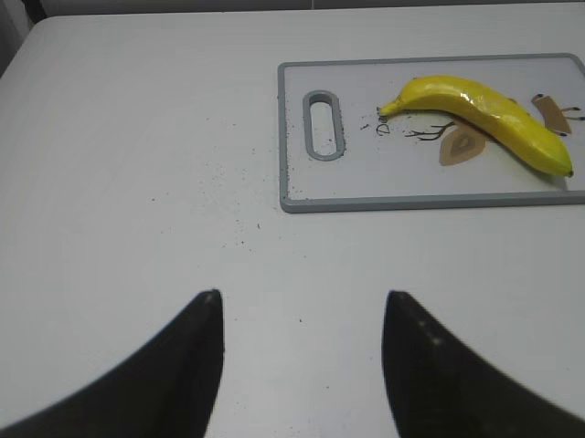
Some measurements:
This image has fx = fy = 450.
Q: distance from camera to the cutting board at <302, 195>?
A) 42.1 cm
B) 194.4 cm
C) 90.5 cm
A: A) 42.1 cm
Q: Which one's further back, the spot at <343, 63> or the spot at <18, 380>?
A) the spot at <18, 380>
B) the spot at <343, 63>
A: B) the spot at <343, 63>
Q: Distance between the spot at <251, 388> and the cutting board at <302, 195> please
A) 9.5 cm
B) 17.6 cm
A: B) 17.6 cm
Q: For the spot at <251, 388> and the spot at <409, 102>, which is farther from the camera?
A) the spot at <409, 102>
B) the spot at <251, 388>
A: A) the spot at <409, 102>
Q: If you measured straight from the spot at <256, 364> to the spot at <409, 102> with a ruler, what would you get?
A) 30.1 cm
B) 49.0 cm
A: A) 30.1 cm
Q: Which is at less depth: the spot at <256, 364> or the spot at <549, 215>?
A) the spot at <256, 364>
B) the spot at <549, 215>
A: A) the spot at <256, 364>
